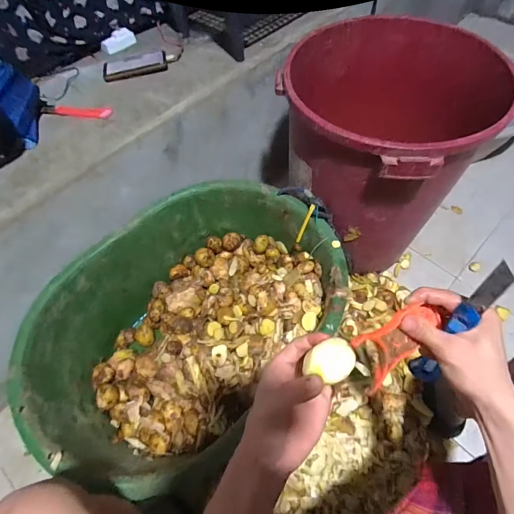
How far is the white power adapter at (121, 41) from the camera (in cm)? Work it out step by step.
Edge pixels: (101, 49), (133, 33)
Actual span ≈ 10.3 cm
Apparent span = √((133 - 101)² + (49 - 33)²) = 36 px
Focal length ≈ 330 px
Distance = focal length × actual span / apparent span = 330 × 10.3 / 36 = 94.4 cm
